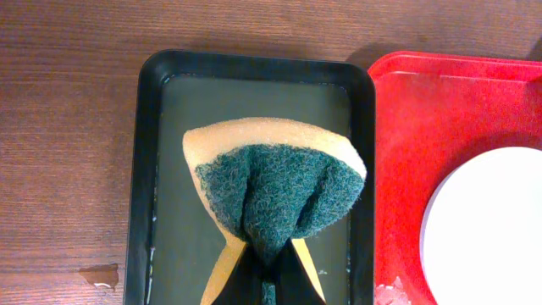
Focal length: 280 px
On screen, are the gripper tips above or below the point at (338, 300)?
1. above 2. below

1

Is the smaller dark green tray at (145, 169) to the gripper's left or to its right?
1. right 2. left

2

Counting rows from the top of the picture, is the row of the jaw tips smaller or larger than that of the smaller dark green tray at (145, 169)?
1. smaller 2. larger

2

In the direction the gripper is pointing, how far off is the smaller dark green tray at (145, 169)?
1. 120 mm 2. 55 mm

1

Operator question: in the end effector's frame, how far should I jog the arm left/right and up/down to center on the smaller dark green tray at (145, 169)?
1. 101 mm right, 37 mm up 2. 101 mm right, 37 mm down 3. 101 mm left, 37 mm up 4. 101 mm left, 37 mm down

4

